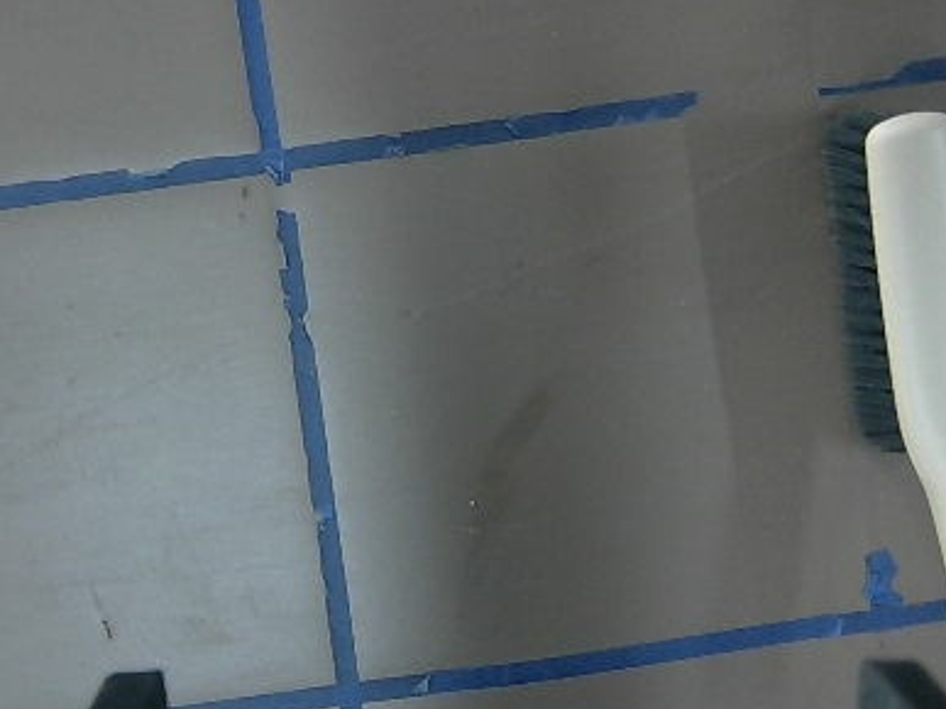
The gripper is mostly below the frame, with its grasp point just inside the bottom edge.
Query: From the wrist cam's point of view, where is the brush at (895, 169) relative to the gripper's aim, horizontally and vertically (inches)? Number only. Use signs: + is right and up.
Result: 6.8, 2.8
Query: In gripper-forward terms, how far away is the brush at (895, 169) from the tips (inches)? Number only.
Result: 11.6
